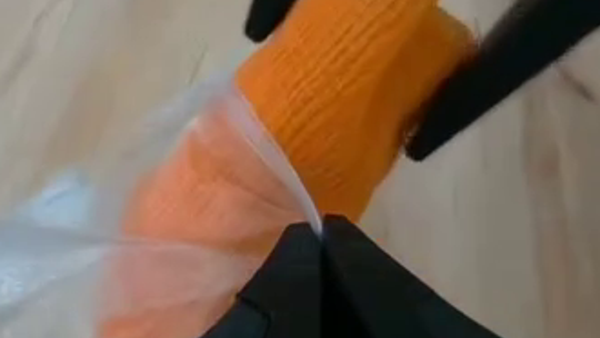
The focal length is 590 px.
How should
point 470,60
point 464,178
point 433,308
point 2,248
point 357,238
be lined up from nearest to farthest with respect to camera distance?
point 433,308 < point 357,238 < point 470,60 < point 2,248 < point 464,178

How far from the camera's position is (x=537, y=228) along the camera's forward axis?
240 mm

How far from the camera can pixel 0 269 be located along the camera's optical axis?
8.66 inches

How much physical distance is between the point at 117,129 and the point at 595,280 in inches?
8.17

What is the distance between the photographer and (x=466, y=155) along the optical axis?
26.3 cm

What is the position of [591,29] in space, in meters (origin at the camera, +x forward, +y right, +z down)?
(0.111, 0.054, -0.026)

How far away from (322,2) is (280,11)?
0.041ft

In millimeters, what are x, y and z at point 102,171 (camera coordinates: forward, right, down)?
(253, -86, 1)

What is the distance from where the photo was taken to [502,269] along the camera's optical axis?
22.8 centimetres

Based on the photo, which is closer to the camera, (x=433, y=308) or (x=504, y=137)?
(x=433, y=308)

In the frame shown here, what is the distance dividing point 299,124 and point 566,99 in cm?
21.6

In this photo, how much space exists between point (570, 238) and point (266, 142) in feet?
0.55

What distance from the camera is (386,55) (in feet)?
0.37

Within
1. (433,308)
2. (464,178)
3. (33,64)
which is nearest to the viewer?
(433,308)

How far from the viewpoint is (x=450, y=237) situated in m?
0.24

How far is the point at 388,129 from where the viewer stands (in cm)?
11.9

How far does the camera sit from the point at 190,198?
0.12m

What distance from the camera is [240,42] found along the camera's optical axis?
308 mm

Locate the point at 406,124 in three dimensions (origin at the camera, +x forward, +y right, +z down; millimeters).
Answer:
(122, 21, -9)

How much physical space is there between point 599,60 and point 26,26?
30.3cm

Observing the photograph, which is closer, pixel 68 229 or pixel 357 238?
pixel 357 238

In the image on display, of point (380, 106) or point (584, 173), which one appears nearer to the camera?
point (380, 106)
